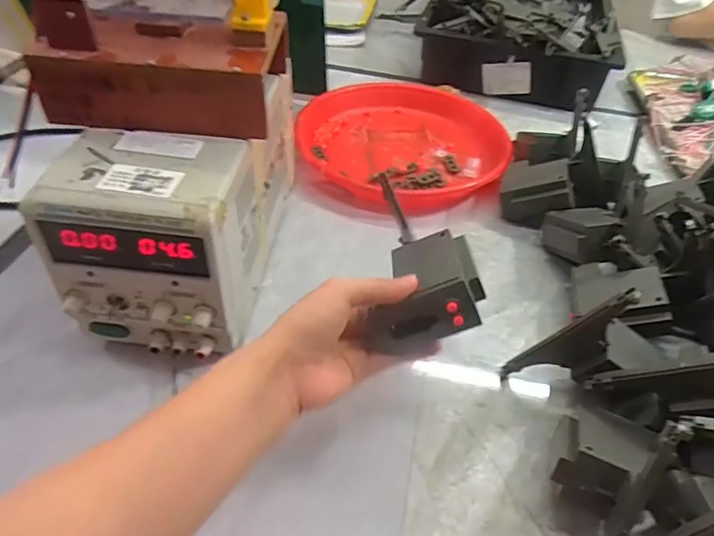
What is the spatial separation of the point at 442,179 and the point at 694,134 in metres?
0.422

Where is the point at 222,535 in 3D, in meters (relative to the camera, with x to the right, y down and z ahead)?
(-0.087, 0.173, 0.354)

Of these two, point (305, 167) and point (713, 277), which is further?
point (305, 167)

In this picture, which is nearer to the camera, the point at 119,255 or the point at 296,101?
the point at 119,255

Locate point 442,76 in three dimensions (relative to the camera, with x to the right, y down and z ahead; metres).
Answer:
(0.139, -0.308, 0.862)

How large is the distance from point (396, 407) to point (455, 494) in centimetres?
8.1

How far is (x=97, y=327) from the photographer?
44.3cm

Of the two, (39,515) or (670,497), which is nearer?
(39,515)

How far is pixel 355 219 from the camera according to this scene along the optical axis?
62.2 cm

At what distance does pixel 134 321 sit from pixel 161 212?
11.6 cm

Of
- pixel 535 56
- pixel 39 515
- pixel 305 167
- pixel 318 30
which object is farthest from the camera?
pixel 535 56

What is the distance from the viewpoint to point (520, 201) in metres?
0.597

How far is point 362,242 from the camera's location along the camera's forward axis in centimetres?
59.1

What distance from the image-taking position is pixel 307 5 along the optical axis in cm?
69.3

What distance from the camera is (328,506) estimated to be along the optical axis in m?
0.374

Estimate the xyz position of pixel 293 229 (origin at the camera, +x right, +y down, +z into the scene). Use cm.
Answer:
(-6.8, -4.1, 58.6)

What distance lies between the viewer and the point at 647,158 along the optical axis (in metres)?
0.747

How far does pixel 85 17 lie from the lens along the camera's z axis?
39.0cm

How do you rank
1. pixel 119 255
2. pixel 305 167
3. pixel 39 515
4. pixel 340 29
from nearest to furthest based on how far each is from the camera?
pixel 39 515
pixel 119 255
pixel 305 167
pixel 340 29

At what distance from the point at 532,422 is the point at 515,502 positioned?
0.230ft

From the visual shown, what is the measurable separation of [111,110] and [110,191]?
0.294 ft

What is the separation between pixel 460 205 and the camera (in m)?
0.640

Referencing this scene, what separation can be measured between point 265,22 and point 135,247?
0.650 feet
